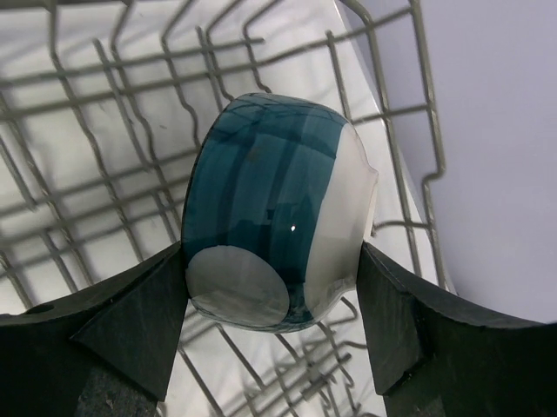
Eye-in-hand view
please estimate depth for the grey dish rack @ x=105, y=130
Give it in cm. 18.9
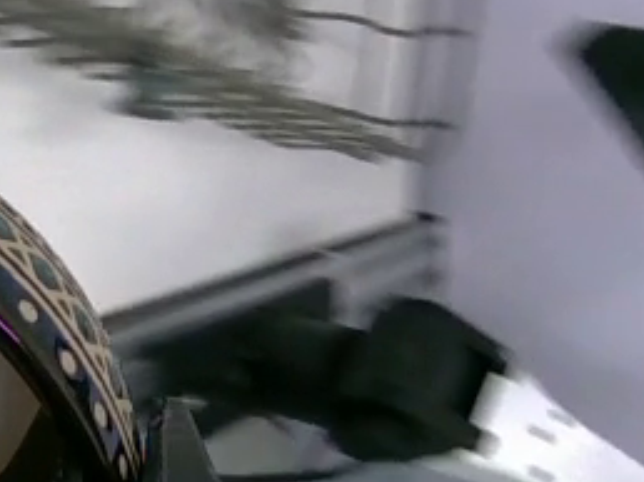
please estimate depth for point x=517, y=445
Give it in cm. 53.8
